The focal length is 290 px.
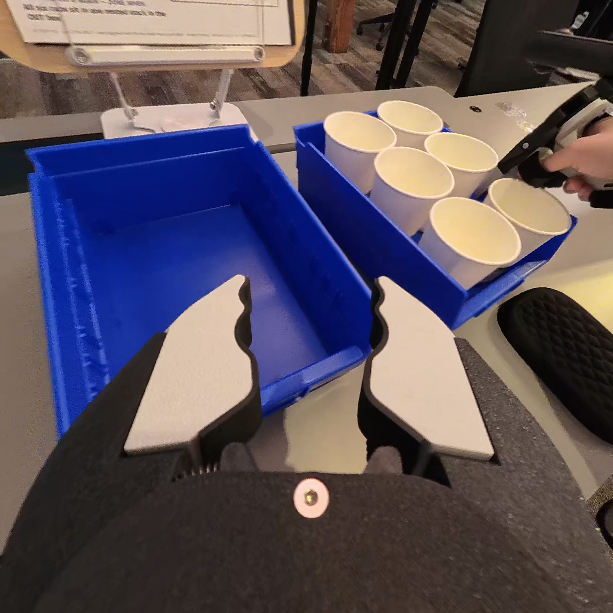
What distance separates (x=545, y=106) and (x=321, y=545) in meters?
1.238

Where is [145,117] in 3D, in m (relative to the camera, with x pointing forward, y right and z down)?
(0.473, -0.263, -0.311)

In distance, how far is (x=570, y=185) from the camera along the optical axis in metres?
0.302

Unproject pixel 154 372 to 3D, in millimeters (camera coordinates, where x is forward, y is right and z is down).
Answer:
(79, -40, 18)

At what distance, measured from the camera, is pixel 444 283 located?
0.834 ft

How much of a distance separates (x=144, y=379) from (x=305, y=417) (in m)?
0.221

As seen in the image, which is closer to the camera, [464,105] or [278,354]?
[278,354]

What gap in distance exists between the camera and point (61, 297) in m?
0.210

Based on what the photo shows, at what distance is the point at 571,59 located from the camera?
270 mm

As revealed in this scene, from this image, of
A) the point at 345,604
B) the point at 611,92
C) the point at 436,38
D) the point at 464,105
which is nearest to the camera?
the point at 345,604

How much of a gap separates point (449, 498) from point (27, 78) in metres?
2.829

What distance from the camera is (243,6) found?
13.01 inches

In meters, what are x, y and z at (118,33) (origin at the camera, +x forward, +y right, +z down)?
(0.298, -0.196, -0.285)

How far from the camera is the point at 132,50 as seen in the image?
302 mm

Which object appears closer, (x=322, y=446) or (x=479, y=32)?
(x=322, y=446)

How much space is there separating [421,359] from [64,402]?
0.192 m

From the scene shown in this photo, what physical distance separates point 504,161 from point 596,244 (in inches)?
12.09

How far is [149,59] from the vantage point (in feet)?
1.019

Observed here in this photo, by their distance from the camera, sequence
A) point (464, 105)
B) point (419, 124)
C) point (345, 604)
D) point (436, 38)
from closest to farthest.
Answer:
point (345, 604)
point (419, 124)
point (464, 105)
point (436, 38)

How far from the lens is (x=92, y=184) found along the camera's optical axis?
30.5 cm

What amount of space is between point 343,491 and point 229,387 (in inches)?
1.46

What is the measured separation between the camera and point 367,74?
2.419 meters

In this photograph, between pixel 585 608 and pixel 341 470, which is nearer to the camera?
pixel 585 608
